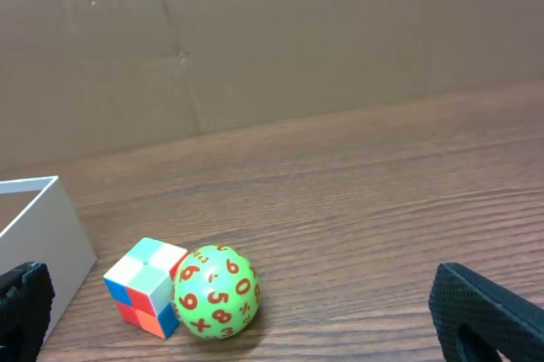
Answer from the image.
After mirroring the image top-to-bottom, is the colourful puzzle cube at (138, 278) on the right or left side?
Options: right | left
left
When the colourful puzzle cube at (138, 278) is dragged toward the photo's centre, which side of it leads, left or right?
Options: left | right
right
